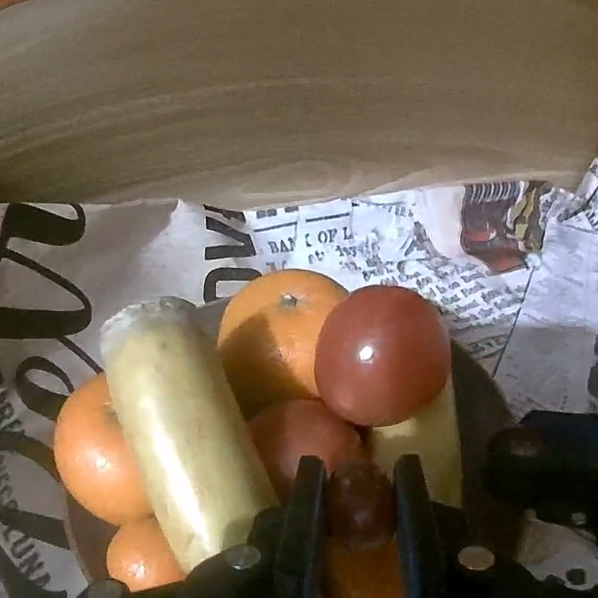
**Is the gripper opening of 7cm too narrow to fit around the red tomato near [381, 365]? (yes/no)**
no

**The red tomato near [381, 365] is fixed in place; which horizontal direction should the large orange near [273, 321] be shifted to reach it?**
right

